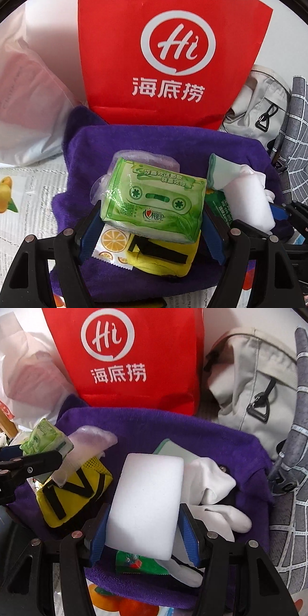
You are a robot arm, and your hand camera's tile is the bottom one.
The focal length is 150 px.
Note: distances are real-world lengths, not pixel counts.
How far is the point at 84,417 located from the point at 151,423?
0.400 feet

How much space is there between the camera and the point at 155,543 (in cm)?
8.4

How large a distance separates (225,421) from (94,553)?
233mm

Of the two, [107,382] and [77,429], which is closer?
[107,382]

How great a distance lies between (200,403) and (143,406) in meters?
0.12

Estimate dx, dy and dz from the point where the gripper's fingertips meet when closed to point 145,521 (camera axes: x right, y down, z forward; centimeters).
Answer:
(0.1, -0.3, -3.5)

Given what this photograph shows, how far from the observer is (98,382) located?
0.662 feet

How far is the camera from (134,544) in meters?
0.09

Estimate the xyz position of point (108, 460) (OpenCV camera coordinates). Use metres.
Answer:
(-0.063, -0.002, 0.196)

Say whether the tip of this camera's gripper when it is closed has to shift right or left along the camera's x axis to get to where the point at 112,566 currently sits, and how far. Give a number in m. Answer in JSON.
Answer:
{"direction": "left", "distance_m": 0.035}

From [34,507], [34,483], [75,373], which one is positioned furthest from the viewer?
[75,373]

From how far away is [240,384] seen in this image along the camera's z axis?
0.15 m

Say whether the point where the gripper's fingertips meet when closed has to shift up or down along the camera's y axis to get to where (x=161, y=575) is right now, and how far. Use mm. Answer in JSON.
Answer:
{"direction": "down", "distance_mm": 68}

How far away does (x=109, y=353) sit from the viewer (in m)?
0.15

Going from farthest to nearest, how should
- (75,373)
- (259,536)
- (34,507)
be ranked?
(75,373), (34,507), (259,536)

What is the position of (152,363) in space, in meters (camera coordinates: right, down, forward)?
(0.001, -0.126, 0.156)

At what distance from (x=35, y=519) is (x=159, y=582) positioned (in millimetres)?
162

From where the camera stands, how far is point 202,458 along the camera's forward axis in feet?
0.50

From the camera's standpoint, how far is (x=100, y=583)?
0.291 ft

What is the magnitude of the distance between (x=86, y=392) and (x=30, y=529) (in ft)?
0.80

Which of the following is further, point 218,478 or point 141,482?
point 218,478

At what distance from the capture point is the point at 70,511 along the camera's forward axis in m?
0.14

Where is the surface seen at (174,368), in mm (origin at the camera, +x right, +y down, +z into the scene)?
(27, -117, 155)

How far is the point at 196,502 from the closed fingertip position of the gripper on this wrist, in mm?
47

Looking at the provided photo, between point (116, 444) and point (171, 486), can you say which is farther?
point (116, 444)

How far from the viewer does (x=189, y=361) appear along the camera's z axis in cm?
14.2

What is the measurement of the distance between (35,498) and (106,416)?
0.17 metres
